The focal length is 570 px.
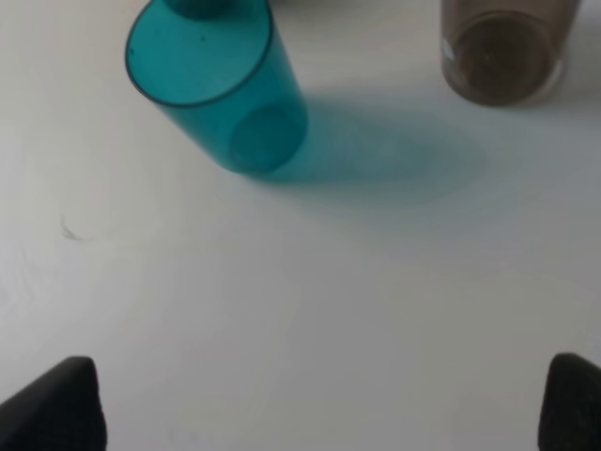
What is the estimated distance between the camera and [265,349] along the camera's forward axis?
0.314 metres

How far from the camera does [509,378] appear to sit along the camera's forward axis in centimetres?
28.2

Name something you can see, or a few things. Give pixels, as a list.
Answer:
- teal cup (217, 89)

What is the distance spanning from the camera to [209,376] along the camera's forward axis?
31.9 centimetres

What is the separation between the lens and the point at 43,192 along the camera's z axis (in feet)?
1.240

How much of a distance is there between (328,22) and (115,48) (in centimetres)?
14.9

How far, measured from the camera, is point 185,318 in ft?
1.085

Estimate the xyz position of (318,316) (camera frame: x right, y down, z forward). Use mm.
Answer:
(9, 49, 312)

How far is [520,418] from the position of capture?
0.907 feet

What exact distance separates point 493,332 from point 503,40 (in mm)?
141

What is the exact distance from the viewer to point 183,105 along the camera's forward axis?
0.262 metres

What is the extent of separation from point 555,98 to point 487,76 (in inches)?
1.82

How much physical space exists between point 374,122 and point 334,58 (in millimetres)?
52

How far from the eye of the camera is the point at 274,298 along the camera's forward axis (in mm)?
320

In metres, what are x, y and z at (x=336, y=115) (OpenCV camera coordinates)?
(0.021, -0.067, 0.344)
